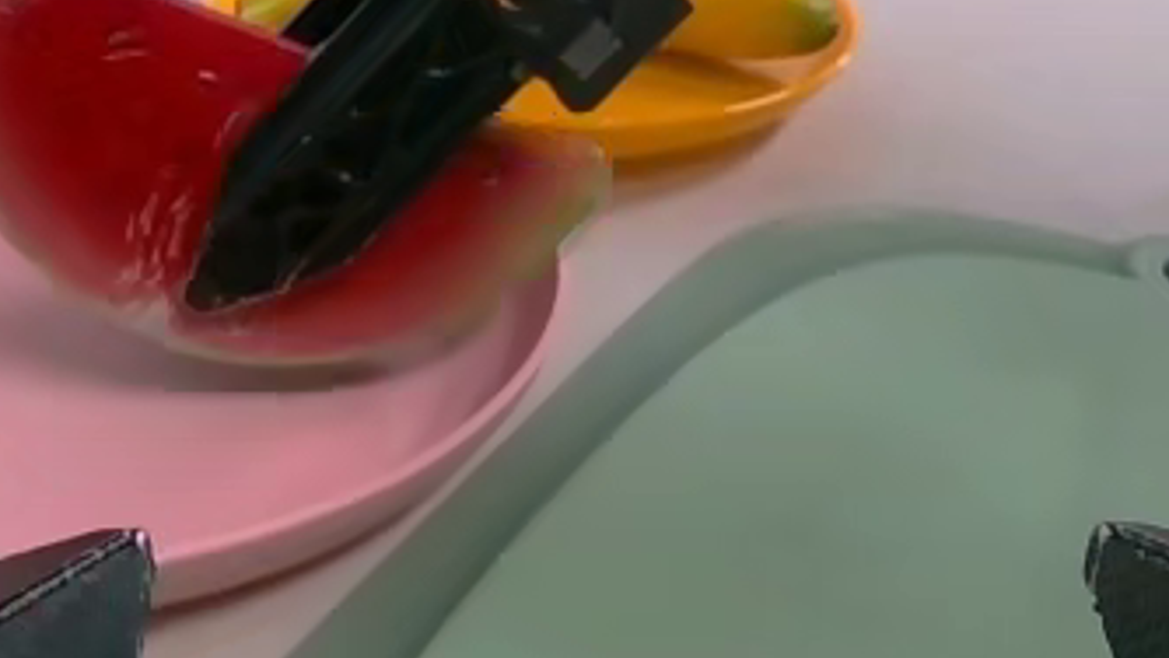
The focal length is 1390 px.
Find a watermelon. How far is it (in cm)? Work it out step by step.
Position in the image: (190, 173)
Edges: (140, 324), (255, 31)
Size in the image = √((255 - 140)² + (324 - 31)²) = 315 px
True size ≈ 6.0 cm
Distance from the camera = focal length × true size / size in the image = 1390 × 6.0 / 315 = 26.5 cm
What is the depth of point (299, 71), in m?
0.243
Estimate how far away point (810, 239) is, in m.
0.343
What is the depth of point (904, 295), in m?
0.321
